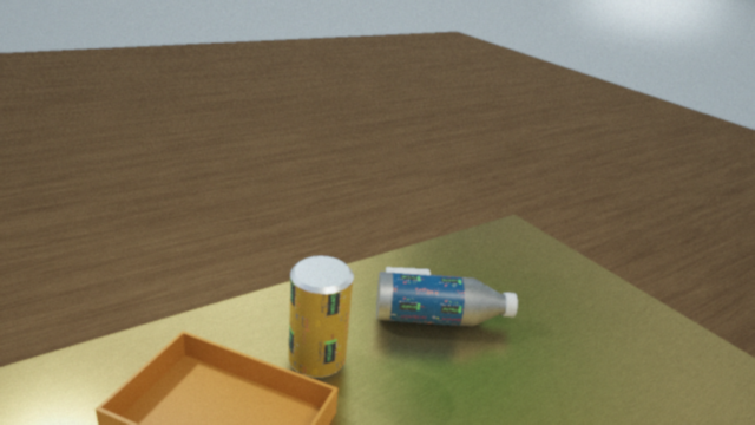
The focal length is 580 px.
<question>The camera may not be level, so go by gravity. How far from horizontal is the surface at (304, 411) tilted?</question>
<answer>0 deg</answer>
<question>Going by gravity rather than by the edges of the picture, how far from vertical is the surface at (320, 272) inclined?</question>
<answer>90 deg</answer>
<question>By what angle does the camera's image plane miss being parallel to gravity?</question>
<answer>28 deg</answer>
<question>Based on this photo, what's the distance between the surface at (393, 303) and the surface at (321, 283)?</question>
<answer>144 mm</answer>
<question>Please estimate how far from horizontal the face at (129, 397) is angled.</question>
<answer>89 deg</answer>
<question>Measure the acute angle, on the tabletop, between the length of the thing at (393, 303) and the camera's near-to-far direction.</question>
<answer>87 deg</answer>
